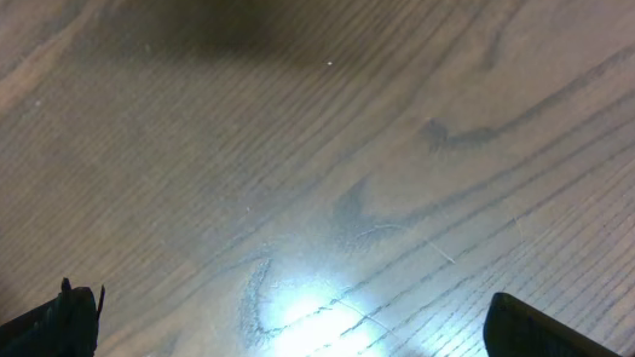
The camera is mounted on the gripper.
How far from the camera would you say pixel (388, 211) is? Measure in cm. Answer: Roughly 25.0 centimeters
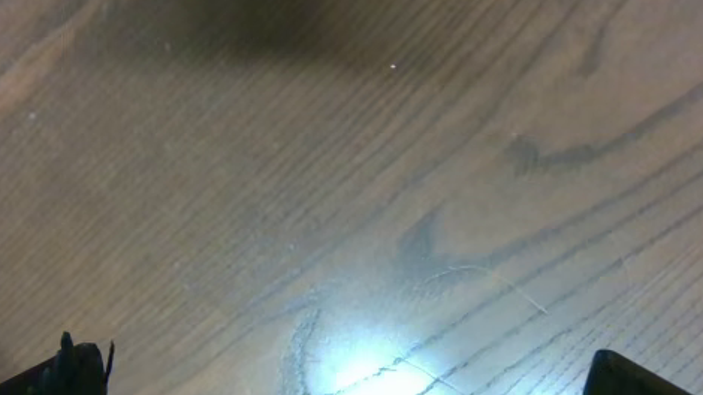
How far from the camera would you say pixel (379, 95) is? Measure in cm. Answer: Roughly 24.2 centimeters
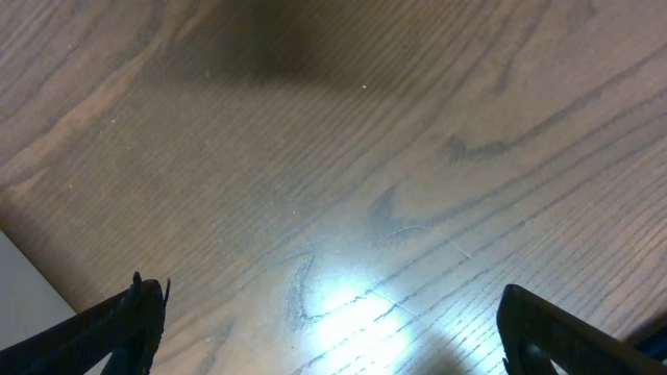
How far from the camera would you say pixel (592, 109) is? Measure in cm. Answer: Roughly 23.4 centimeters
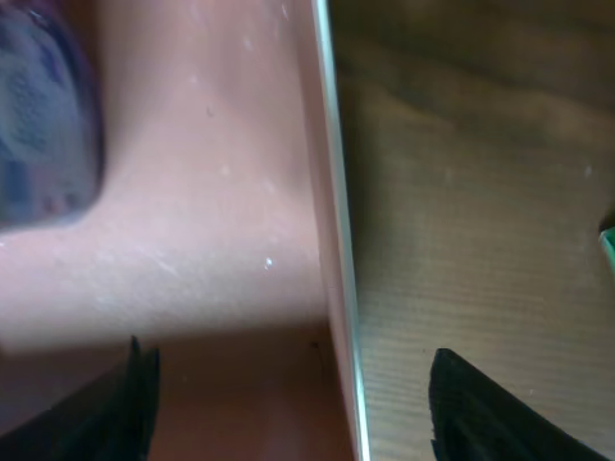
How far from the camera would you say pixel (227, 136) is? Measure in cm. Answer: Roughly 17.5 centimeters
